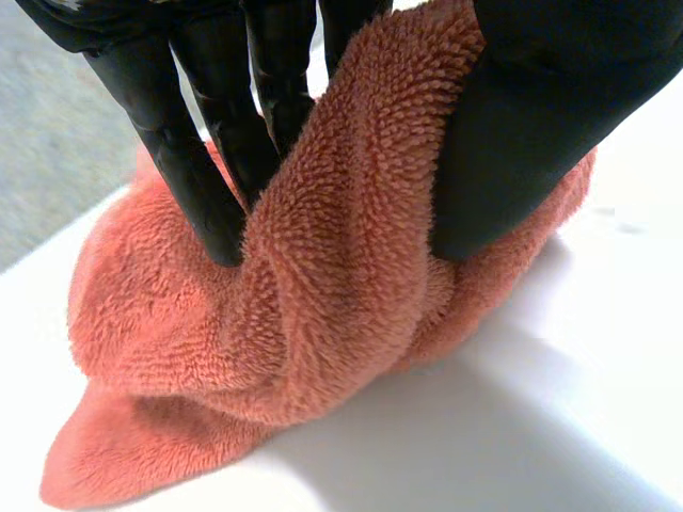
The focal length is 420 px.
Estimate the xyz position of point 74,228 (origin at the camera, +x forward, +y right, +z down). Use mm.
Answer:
(618, -399, -46)

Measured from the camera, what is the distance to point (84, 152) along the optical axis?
2.056 feet

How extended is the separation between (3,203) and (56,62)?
21.3 cm

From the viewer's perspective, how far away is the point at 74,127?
611 mm

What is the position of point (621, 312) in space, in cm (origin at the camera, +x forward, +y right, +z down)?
(20.7, 13.9, 2.6)

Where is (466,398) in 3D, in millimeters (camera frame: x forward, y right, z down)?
(200, 60, 67)

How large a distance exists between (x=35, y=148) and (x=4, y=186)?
0.068 meters

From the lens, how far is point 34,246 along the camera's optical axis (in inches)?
24.75

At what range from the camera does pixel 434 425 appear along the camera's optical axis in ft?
0.642

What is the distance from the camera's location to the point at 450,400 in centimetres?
20.1

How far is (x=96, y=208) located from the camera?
2.102ft

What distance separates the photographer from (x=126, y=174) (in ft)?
2.181

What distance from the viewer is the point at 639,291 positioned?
21.0 cm

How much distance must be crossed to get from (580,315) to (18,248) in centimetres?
73.0

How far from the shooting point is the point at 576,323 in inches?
8.23
